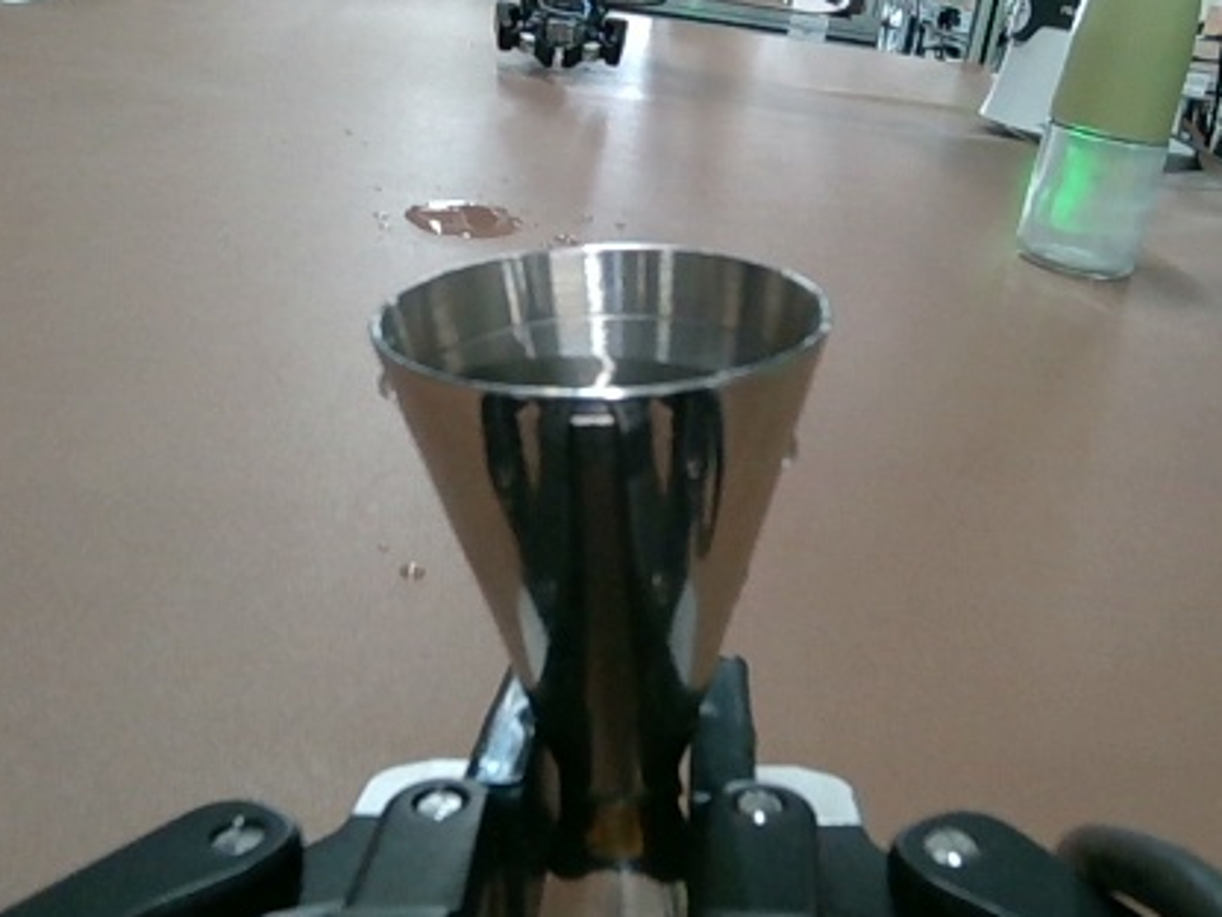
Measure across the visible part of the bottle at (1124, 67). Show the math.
Real span ≈ 6.4 cm
Edges: (1071, 53), (1181, 82)
Span in the image = √((1181 − 1071)² + (82 − 53)²) = 114 px
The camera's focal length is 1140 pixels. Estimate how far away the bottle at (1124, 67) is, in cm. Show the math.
Depth = focal length × real span ÷ span in the image = 1140 × 6.4 ÷ 114 = 64.0 cm
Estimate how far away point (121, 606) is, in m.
0.263
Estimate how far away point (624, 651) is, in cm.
11.4
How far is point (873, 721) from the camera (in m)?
0.267
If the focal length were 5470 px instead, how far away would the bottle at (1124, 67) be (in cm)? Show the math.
Depth = focal length × real span ÷ span in the image = 5470 × 6.4 ÷ 114 = 307.1 cm
